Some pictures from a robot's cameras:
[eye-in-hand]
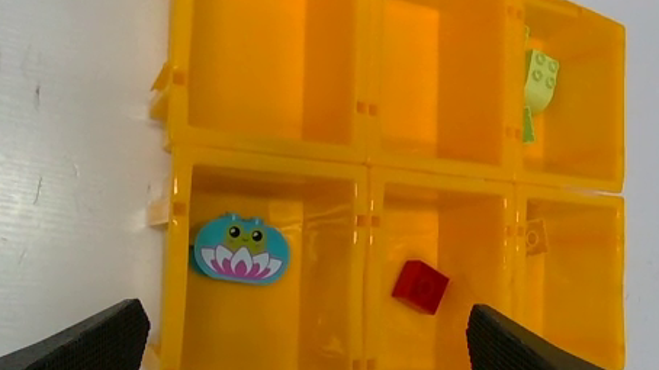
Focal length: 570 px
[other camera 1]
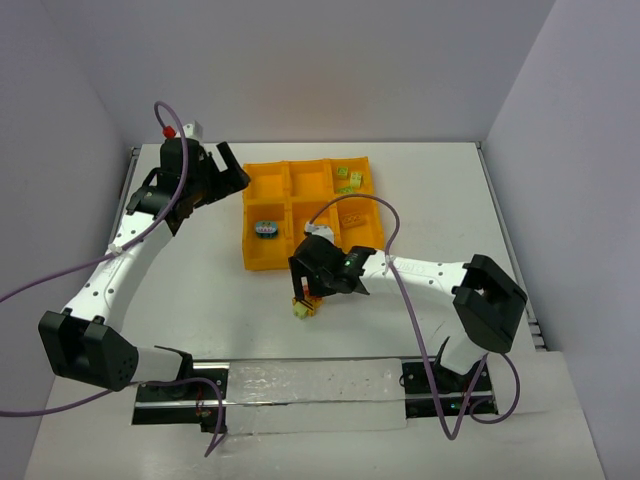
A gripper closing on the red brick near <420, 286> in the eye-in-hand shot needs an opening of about 3.8cm.
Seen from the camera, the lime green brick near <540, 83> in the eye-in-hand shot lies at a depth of 49.1cm.
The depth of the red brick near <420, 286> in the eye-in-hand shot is 42.9cm.
